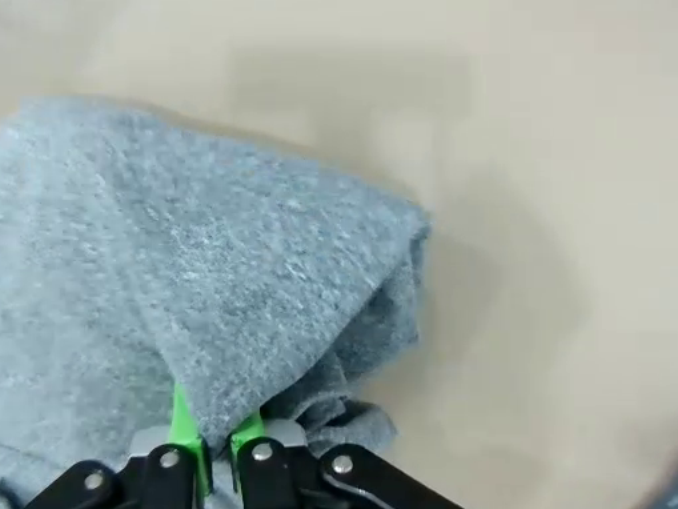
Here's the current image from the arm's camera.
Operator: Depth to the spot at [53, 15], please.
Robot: 15.0 centimeters.
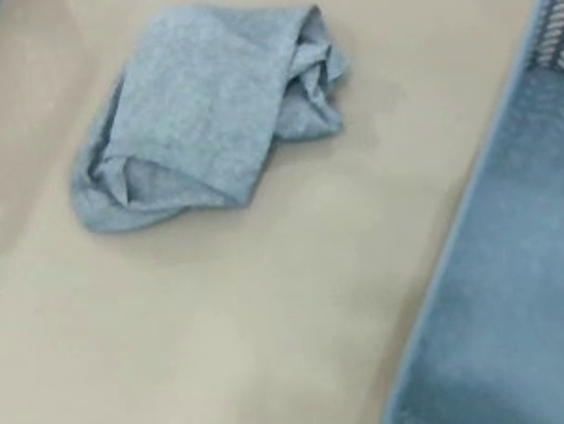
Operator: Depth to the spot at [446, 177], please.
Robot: 48.1 centimeters.
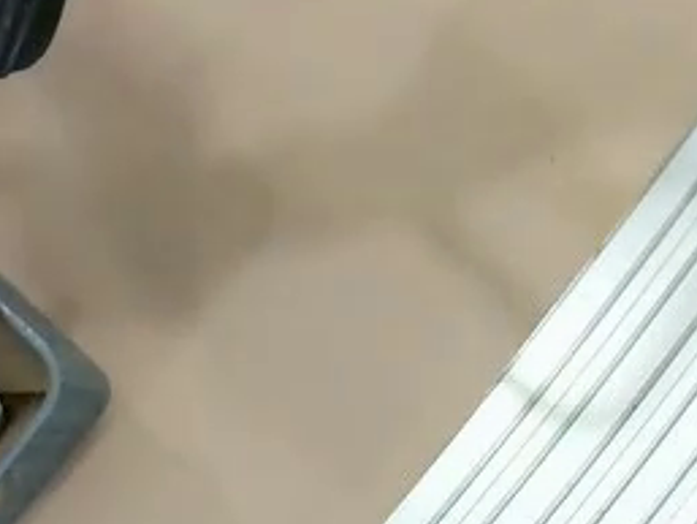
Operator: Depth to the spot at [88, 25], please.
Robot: 58.6 centimeters.
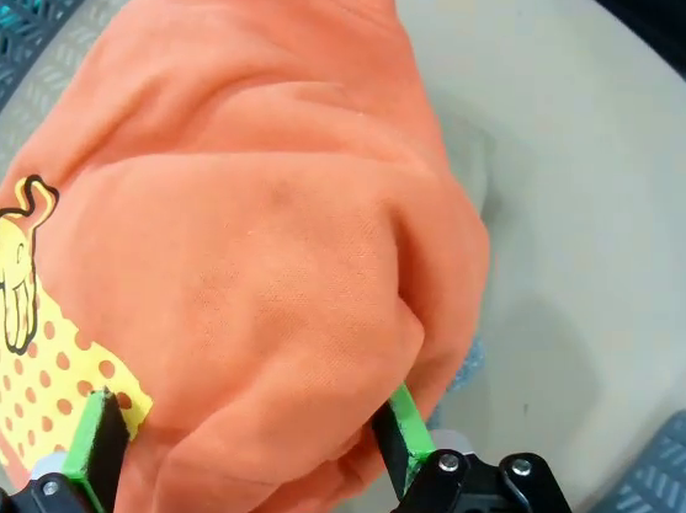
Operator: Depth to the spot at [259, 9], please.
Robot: 13.2 centimeters.
